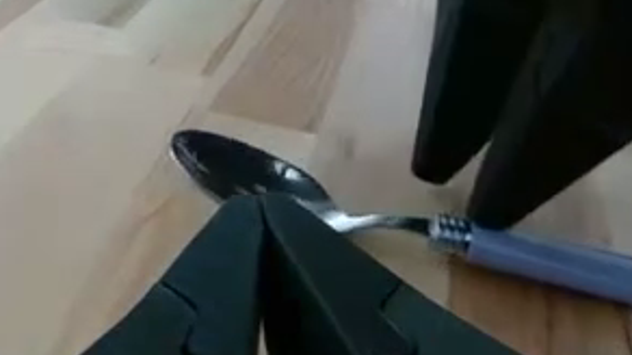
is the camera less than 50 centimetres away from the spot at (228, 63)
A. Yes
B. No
A.
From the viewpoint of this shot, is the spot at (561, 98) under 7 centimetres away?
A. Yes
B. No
B.
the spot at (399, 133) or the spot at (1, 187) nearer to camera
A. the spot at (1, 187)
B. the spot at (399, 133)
A.
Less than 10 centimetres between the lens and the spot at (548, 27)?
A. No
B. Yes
A.
